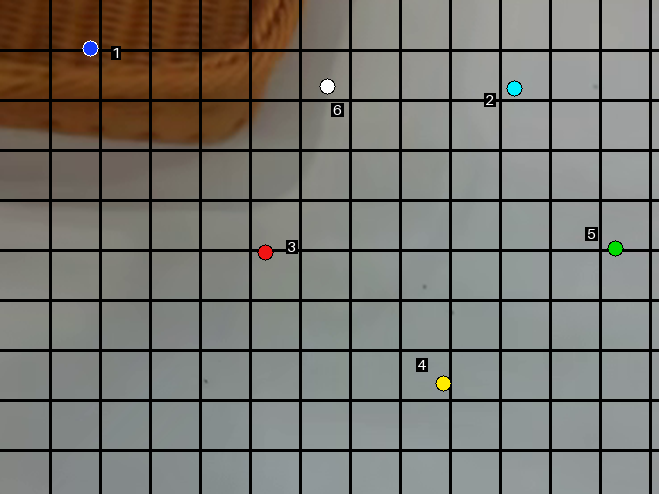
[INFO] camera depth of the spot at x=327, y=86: 53.7 cm
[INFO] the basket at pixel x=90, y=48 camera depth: 53.7 cm
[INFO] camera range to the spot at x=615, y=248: 48.5 cm
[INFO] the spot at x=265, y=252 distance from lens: 49.1 cm
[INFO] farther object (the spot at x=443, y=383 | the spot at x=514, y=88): The spot at x=514, y=88
